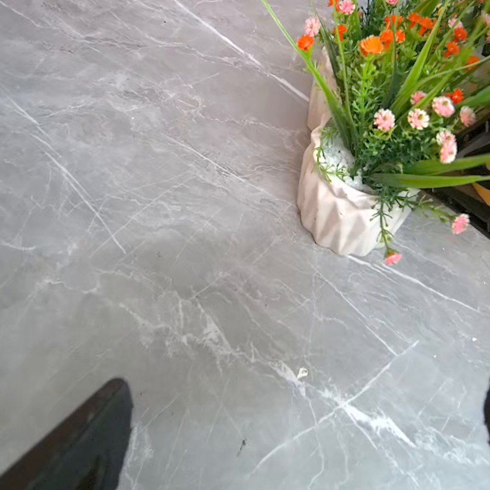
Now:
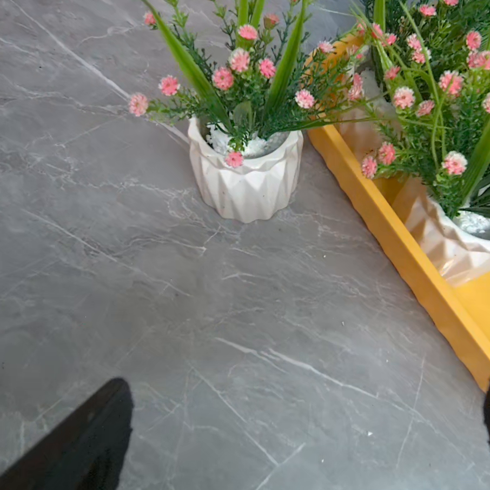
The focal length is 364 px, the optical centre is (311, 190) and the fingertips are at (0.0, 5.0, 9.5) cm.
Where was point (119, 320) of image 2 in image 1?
[252, 229]
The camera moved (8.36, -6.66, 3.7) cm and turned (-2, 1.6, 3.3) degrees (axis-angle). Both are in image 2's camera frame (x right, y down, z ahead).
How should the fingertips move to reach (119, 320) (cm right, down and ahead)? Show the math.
In image 1: (252, 229)
Lens distortion: small
With the camera's turn undone = (252, 229) rotated by (2, -1.6, -3.3) degrees = (244, 220)
Parallax in x = 244 - 119 = 125 px
Pixels from centre = 244 - 311 = -67 px
Depth = (focal length * move right - pixels from centre * move ahead) / parallax = (364 * 8.36 - (-67) * 3.7) / 125 = (3043.04 - (-247.9)) / 125 = 3290.94 / 125 = 26.3 cm
Right of the camera ~ -13.8 cm
Down from the camera ~ 8.8 cm
From the fingertips = (right, down, depth) - fingertips = (-13.8, 8.8, 26.3) - (0.0, 5.0, 9.5) = (-13.8, 3.8, 16.8) cm
Would the fingertips close on that exact spot? no
